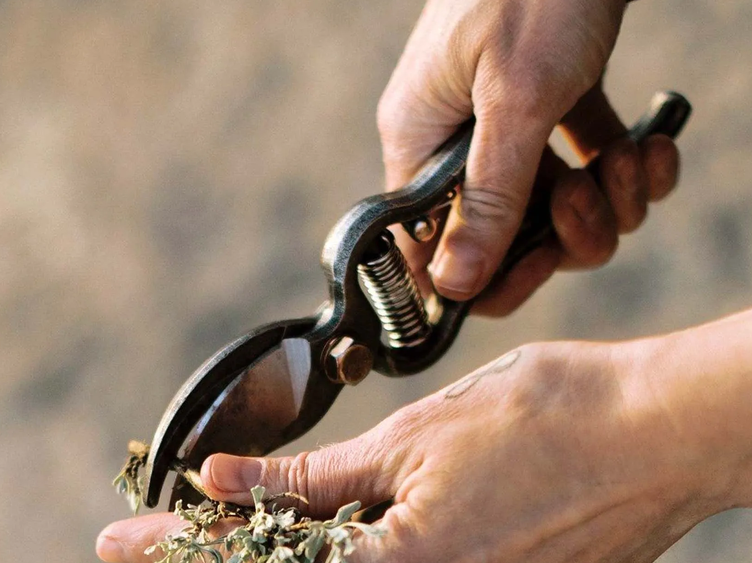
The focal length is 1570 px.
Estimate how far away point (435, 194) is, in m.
0.494
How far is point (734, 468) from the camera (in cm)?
40.8
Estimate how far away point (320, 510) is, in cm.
42.3
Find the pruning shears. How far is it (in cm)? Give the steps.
Pixel: (349, 323)
Opposite edges: (142, 492), (669, 91)
Size in the image = √((669 - 142)² + (492 - 91)²) = 662 px
True size ≈ 19.9 cm
Depth = focal length · true size / size in the image = 1570 · 19.9 / 662 = 47.2 cm
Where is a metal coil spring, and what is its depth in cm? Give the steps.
Pixel: (394, 293)
Opposite edges: (375, 240), (412, 345)
Size in the image = √((412 - 375)² + (345 - 240)²) = 111 px
True size ≈ 3.4 cm
Depth = focal length · true size / size in the image = 1570 · 3.4 / 111 = 48.1 cm
